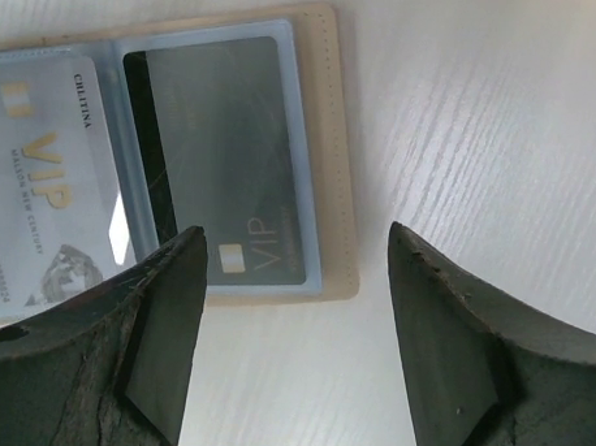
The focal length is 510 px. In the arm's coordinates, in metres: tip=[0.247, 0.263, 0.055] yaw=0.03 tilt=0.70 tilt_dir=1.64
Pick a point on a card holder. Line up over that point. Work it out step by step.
Card holder: at (254, 170)
Where the gripper would land: (303, 202)
Error right in the picture ≈ -0.018 m
Error up in the picture ≈ 0.013 m
Picture right, in the arm's axes = (cos(yaw), sin(yaw)) = (cos(0.03), sin(0.03)) = (1.000, 0.030)
Picture up, in the arm's axes = (-sin(yaw), cos(yaw)) = (-0.030, 1.000)
Move = error right * picture right + error up * picture up = -0.018 * (1.000, 0.030) + 0.013 * (-0.030, 1.000) = (-0.018, 0.012) m
Target = tip + move = (0.247, 0.263) + (-0.018, 0.012) = (0.229, 0.275) m
Distance to move = sqrt((-0.018)^2 + 0.012^2) = 0.022 m
Lined up before the move (within 0.02 m)? 0.022 >= 0.02, so no
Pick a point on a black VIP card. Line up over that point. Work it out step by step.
Black VIP card: at (208, 102)
Where the gripper would land: (303, 202)
Error right in the picture ≈ -0.034 m
Error up in the picture ≈ 0.037 m
Picture right, in the arm's axes = (cos(yaw), sin(yaw)) = (cos(0.03), sin(0.03)) = (1.000, 0.030)
Picture up, in the arm's axes = (-sin(yaw), cos(yaw)) = (-0.030, 1.000)
Move = error right * picture right + error up * picture up = -0.034 * (1.000, 0.030) + 0.037 * (-0.030, 1.000) = (-0.035, 0.036) m
Target = tip + move = (0.247, 0.263) + (-0.035, 0.036) = (0.212, 0.299) m
Distance to move = sqrt((-0.035)^2 + 0.036^2) = 0.050 m
Lined up before the move (within 0.02 m)? 0.050 >= 0.02, so no
